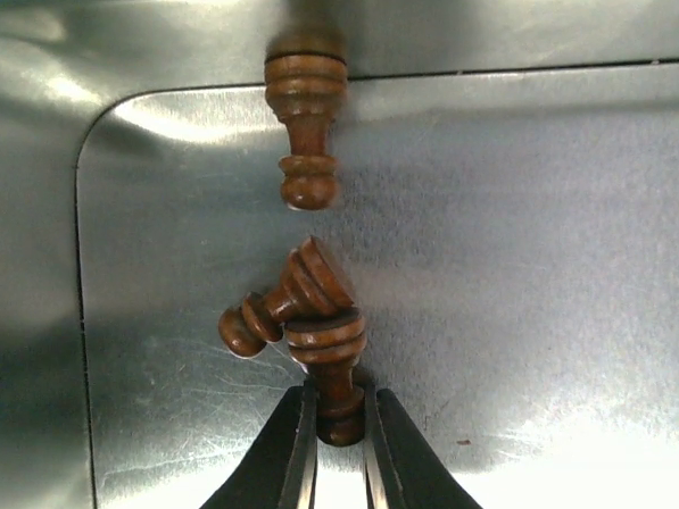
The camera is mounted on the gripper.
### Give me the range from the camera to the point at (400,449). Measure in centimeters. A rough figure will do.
7

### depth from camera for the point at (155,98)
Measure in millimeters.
98

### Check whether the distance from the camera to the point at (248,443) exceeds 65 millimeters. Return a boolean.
true

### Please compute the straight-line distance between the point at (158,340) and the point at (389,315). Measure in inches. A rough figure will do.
2

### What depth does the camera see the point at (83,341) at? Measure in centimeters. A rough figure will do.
10

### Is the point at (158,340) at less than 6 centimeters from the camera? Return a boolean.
false

